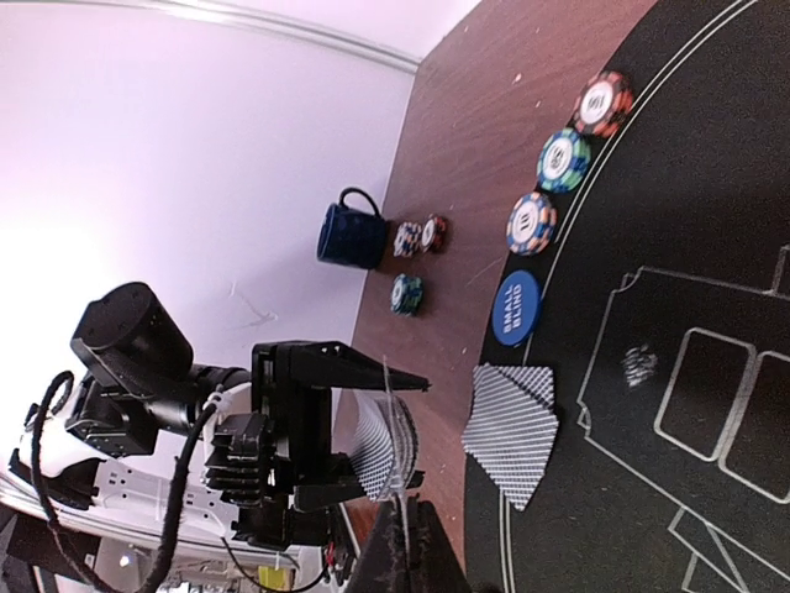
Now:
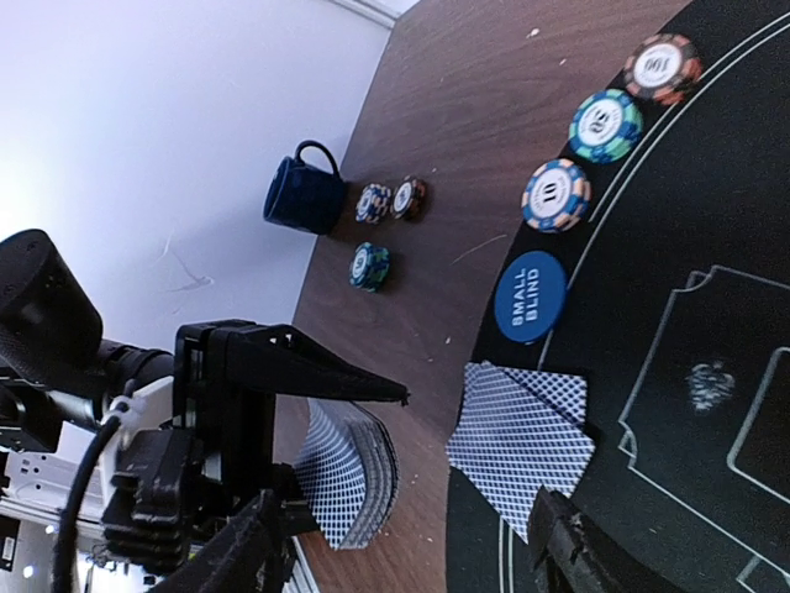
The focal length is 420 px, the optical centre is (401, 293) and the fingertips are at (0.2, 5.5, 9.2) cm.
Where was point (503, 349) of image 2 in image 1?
[498, 352]
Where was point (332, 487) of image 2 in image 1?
[372, 458]
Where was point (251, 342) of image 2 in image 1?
[307, 351]
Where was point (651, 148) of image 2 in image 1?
[596, 175]
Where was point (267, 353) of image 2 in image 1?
[320, 358]
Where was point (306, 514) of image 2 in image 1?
[354, 482]
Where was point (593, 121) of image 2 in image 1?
[552, 158]
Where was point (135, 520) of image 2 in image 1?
[230, 460]
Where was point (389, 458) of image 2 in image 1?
[409, 427]
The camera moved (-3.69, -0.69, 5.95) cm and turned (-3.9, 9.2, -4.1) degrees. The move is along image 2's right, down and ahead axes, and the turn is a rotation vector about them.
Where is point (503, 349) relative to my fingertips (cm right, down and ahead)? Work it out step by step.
Match in image 1: (498, 352)
Lens distortion: small
With the camera's turn undone = (498, 352) rotated by (3.9, -9.2, 4.1) degrees = (425, 326)
Shift in x = 425 − 503 = -78 px
Pixels from centre = 425 − 401 = 24 px
Depth = (focal length × move right − pixels from centre × move ahead) / shift = (420 × (-3.69) − 24 × 5.95) / (-78) = (-1549.8 − 142.8) / (-78) = -1692.6 / (-78) = 21.7 cm
Right of the camera = (x − centre x) × depth / focal length = (503 − 401) × 21.7 / 420 = 5.3 cm
Down from the camera = (y − centre y) × depth / focal length = (349 − 293) × 21.7 / 420 = 2.9 cm
Offset = (right, down, depth) − fingertips = (5.3, 2.9, 21.7) − (0.2, 5.5, 9.2) = (5.1, -2.6, 12.5) cm
Would the fingertips close on that exact spot? no
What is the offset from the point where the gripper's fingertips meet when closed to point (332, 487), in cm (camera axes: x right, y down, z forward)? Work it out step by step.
Match in image 1: (372, 458)
Lens distortion: too large to triangulate
Depth ≈ 16.3 cm
Right of the camera ≈ -2.9 cm
Down from the camera ≈ 8.2 cm
Offset = (right, down, depth) − fingertips = (-2.9, 8.2, 16.3) − (0.2, 5.5, 9.2) = (-3.1, 2.7, 7.1) cm
Would the fingertips close on that exact spot? no
